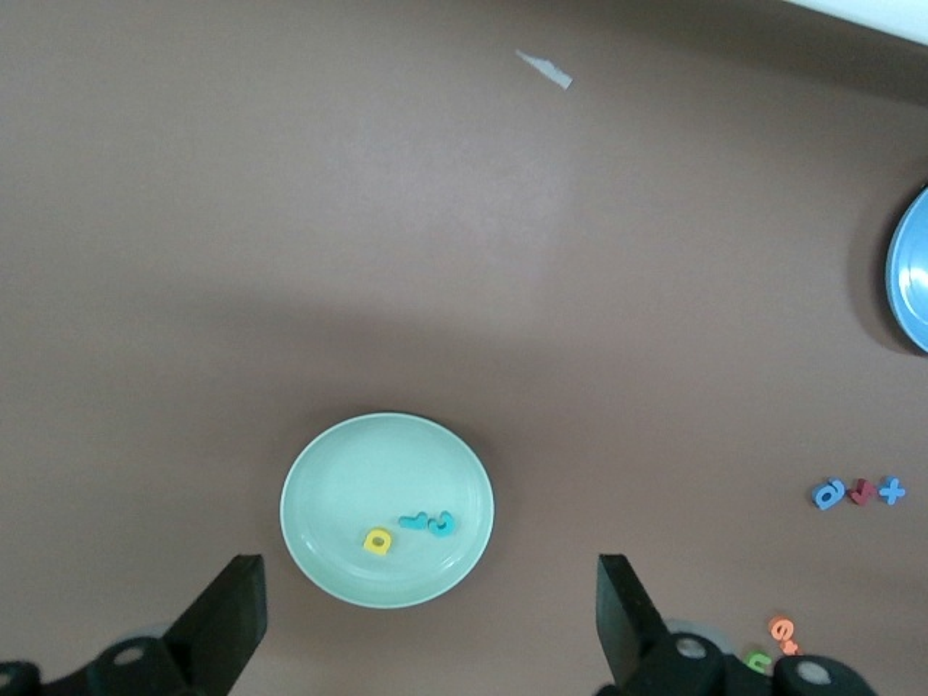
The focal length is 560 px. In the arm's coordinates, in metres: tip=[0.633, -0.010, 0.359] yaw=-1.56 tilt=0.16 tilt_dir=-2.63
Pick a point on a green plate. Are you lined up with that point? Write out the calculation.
Green plate: at (379, 470)
Spot straight below the gripper: (426, 332)
Error right in the image ≈ -0.050 m
Error up in the image ≈ -0.132 m
Image right, in the arm's axes = (cos(yaw), sin(yaw)) = (cos(-1.56), sin(-1.56)) = (0.011, -1.000)
Image up, in the arm's axes = (-sin(yaw), cos(yaw)) = (1.000, 0.011)
Move = error right × image right + error up × image up = -0.050 × (0.011, -1.000) + (-0.132) × (1.000, 0.011) = (-0.133, 0.049) m
Goal = tip + move = (0.633, -0.010) + (-0.133, 0.049) = (0.500, 0.039) m
Distance to move = √((-0.133)² + 0.049²) = 0.142 m
Lined up (within 0.02 m)? 0.142 ≥ 0.02, so no
